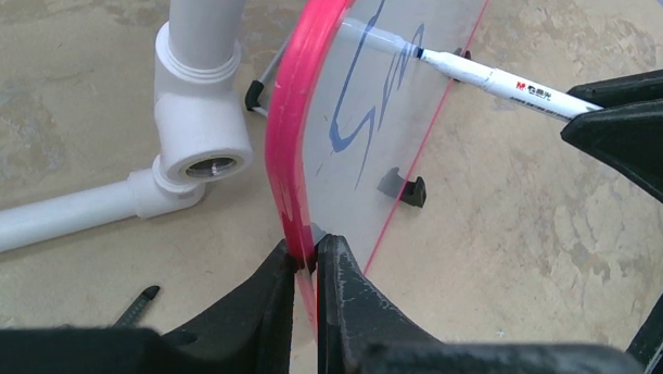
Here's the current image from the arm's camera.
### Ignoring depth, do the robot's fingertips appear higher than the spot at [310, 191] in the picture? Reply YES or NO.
NO

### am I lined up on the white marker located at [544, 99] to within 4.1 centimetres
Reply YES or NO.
NO

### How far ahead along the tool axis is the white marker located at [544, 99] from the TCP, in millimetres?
58 millimetres

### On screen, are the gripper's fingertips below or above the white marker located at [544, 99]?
below

